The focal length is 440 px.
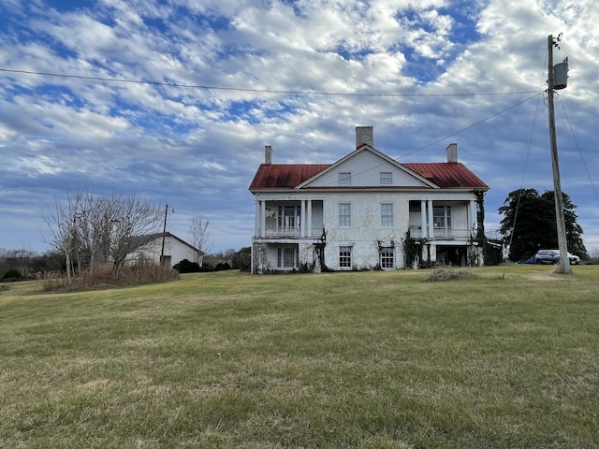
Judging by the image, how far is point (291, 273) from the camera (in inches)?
1254

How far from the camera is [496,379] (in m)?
5.05

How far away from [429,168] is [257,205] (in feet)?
47.0

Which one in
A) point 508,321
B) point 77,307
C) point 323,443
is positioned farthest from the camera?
point 77,307

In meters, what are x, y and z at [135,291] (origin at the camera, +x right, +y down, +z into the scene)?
(-7.11, 2.90, 19.08)

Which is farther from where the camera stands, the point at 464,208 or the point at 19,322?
the point at 464,208

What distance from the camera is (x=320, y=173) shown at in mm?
33000

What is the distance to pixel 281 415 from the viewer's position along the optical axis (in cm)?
412

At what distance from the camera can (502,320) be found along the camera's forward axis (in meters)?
8.48

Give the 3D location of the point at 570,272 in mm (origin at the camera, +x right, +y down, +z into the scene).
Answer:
(11695, 2080, 19016)

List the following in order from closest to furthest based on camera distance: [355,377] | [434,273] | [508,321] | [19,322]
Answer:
[355,377] < [508,321] < [19,322] < [434,273]

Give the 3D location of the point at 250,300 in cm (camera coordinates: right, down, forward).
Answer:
(-139, 216, 1246)

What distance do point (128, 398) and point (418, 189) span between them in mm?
30197

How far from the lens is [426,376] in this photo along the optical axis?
17.0ft

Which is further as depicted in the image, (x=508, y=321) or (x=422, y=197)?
(x=422, y=197)

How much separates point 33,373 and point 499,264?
33.7 meters

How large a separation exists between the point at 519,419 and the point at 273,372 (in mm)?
2761

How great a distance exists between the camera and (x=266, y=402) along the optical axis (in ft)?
14.6

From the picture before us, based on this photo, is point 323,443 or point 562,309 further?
point 562,309

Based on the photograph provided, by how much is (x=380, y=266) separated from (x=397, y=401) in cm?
2831

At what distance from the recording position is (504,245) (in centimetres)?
3631

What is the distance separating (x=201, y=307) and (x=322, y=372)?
6.94 m

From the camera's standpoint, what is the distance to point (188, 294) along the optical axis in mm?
15445
